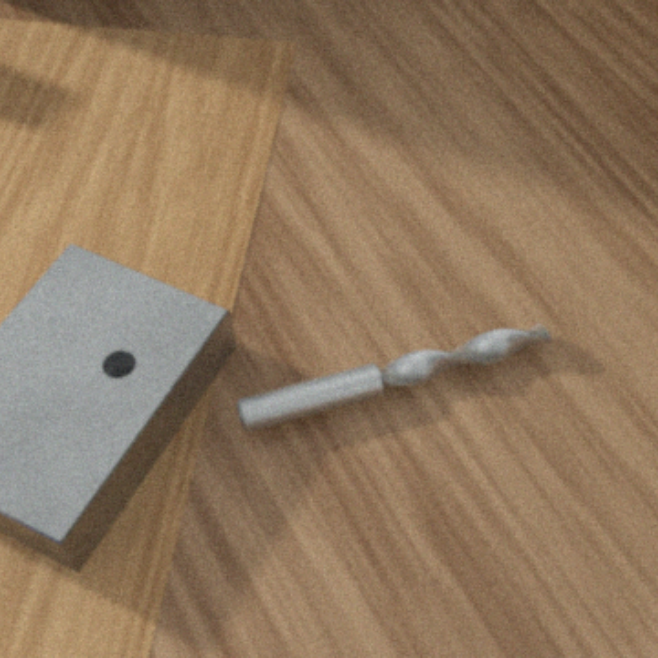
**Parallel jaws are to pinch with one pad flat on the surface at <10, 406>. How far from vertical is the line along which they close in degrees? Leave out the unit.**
0

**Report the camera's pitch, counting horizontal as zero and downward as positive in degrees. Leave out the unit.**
55

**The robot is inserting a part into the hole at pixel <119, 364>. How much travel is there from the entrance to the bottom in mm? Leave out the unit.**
7

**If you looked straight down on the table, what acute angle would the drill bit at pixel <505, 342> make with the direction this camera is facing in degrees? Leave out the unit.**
77

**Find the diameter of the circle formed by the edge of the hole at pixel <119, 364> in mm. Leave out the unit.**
8

